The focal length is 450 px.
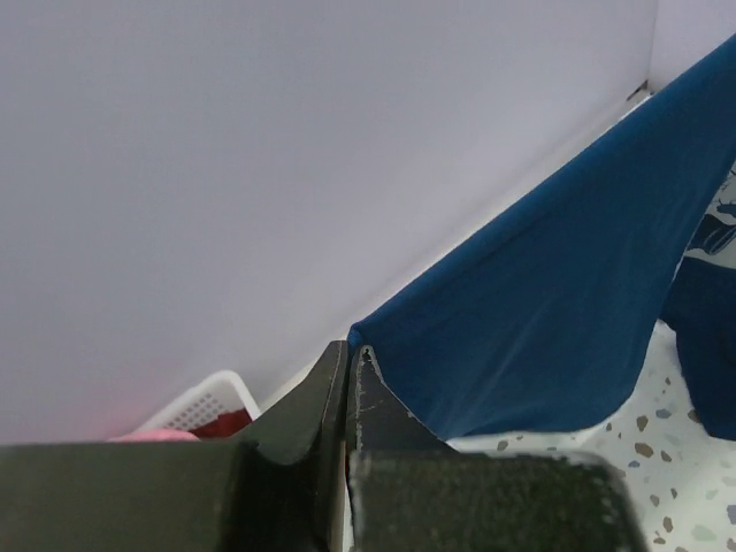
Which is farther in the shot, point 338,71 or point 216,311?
point 216,311

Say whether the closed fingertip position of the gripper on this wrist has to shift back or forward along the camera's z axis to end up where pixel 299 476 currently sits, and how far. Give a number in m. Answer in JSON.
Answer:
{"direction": "back", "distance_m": 0.102}

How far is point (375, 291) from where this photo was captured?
74.6 cm

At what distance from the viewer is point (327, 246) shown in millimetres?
640

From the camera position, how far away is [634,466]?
488 mm

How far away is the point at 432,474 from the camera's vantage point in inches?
1.26

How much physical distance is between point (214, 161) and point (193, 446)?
19.86 inches

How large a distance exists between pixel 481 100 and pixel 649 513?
56.2 centimetres

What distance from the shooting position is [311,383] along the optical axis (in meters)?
0.105

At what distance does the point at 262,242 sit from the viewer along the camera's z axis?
57.6 cm

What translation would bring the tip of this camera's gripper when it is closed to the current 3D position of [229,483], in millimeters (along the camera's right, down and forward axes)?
(-3, -9, -114)

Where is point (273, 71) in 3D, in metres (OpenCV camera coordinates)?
(-0.109, -0.222, 0.475)

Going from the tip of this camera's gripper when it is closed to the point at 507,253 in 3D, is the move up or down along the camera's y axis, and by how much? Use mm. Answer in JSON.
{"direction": "up", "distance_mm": 35}

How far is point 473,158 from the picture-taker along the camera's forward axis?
0.717m

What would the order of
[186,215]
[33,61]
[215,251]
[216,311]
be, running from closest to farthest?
[33,61] < [186,215] < [215,251] < [216,311]

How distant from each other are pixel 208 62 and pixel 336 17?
0.487ft

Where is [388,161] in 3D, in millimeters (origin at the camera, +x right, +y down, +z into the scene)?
(18, -164, 623)

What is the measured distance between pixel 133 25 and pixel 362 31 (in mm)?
238

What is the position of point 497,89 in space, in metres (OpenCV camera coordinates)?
(0.183, -0.286, 0.669)

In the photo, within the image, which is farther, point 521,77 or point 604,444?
point 521,77

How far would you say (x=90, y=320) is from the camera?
0.502m

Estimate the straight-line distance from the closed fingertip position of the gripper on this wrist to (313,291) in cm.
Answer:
52.8

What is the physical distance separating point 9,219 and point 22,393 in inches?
8.45

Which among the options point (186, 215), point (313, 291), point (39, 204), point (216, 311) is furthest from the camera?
point (313, 291)

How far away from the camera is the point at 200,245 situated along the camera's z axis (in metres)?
0.530

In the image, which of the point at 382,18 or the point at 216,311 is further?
the point at 216,311

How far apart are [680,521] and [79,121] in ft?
2.286
